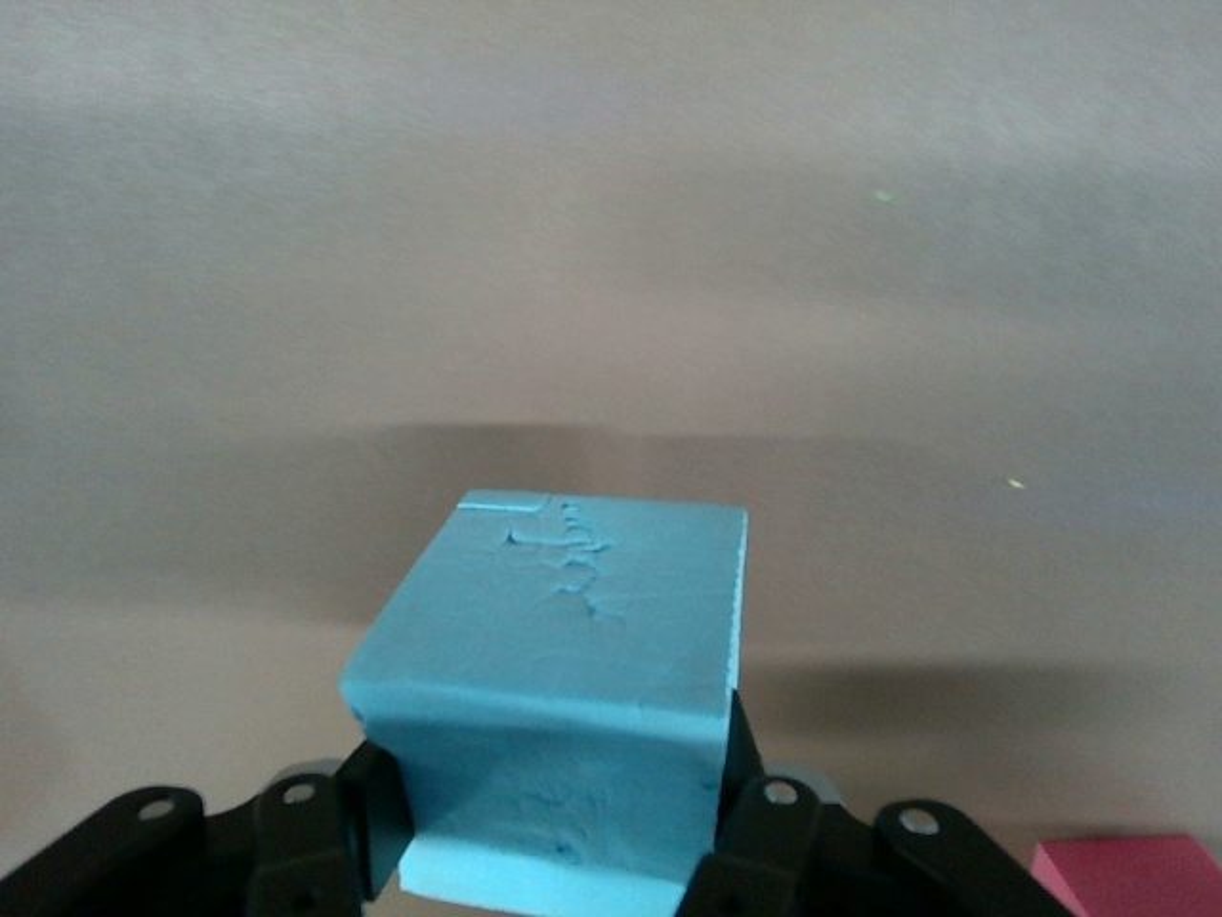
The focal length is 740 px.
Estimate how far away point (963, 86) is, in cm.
18.5
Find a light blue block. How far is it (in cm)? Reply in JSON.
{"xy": [545, 677], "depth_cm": 11.4}
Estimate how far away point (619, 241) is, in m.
0.199
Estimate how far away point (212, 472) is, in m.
0.224
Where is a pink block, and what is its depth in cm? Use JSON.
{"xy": [1110, 877], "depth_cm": 27.1}
